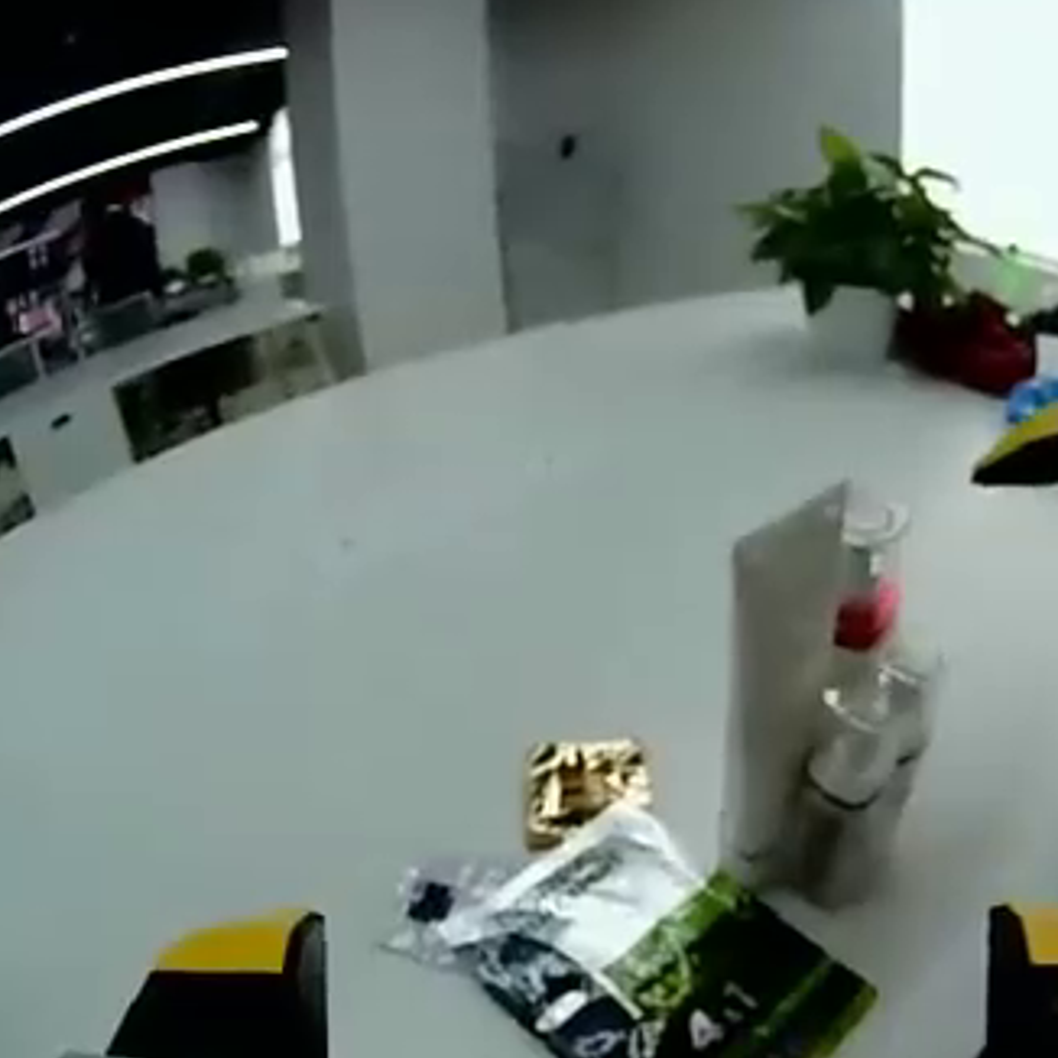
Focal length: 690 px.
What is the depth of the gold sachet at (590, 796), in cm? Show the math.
True span: about 6.6 cm
Edge pixels: (524, 796), (650, 796)
Apparent span = 650 - 524 = 126 px
Depth = focal length * true span / apparent span = 690 * 6.6 / 126 = 36.1 cm
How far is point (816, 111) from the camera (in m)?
1.924
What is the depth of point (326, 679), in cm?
43.0
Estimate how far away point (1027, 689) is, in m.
0.395
